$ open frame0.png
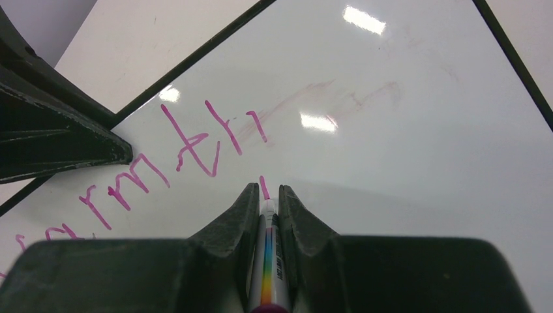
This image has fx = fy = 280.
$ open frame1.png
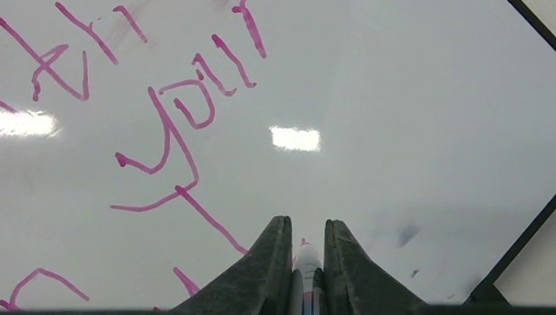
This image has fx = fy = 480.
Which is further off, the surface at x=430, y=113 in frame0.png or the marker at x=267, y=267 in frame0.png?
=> Of the surface at x=430, y=113 in frame0.png and the marker at x=267, y=267 in frame0.png, the one sitting further away is the surface at x=430, y=113 in frame0.png.
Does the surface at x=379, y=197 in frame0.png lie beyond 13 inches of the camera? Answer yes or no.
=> No.
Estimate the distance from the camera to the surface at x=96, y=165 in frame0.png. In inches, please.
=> In camera coordinates, the surface at x=96, y=165 in frame0.png has a depth of 7.0 inches.
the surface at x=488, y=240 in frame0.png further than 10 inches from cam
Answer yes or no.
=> No.
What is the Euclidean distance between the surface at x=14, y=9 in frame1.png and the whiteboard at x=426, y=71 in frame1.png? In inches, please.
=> The surface at x=14, y=9 in frame1.png and the whiteboard at x=426, y=71 in frame1.png are 8.2 inches apart.
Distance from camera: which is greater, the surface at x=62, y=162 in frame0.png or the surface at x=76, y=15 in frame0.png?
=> Given the surface at x=62, y=162 in frame0.png and the surface at x=76, y=15 in frame0.png, the farther one from the lens is the surface at x=76, y=15 in frame0.png.
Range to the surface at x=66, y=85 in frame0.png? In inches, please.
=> The picture puts the surface at x=66, y=85 in frame0.png at a depth of 6.8 inches.
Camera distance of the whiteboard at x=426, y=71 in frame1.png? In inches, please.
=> The whiteboard at x=426, y=71 in frame1.png appears at a camera distance of 10.0 inches.
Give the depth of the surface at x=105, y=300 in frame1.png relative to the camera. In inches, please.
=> The estimated depth of the surface at x=105, y=300 in frame1.png from the camera is 9.7 inches.
